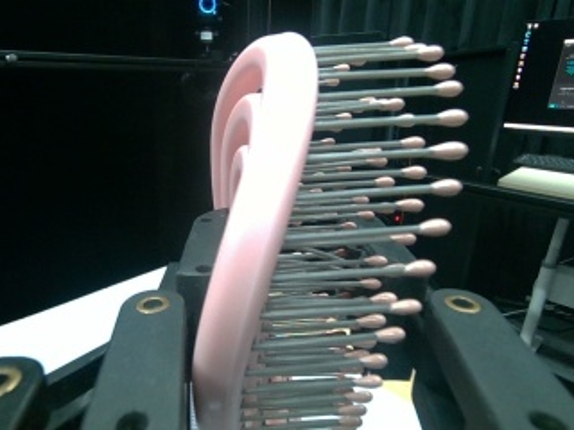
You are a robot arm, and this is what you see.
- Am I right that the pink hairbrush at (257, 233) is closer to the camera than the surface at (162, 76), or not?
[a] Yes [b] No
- a
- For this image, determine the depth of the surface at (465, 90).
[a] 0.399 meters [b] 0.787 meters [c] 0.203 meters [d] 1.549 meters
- d
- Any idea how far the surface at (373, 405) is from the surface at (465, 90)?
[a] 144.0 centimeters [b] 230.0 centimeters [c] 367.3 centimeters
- a
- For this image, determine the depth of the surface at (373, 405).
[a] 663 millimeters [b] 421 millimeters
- b
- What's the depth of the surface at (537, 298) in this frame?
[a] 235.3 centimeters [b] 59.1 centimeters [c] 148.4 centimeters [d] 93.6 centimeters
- c
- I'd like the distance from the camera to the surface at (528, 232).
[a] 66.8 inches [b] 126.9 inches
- a
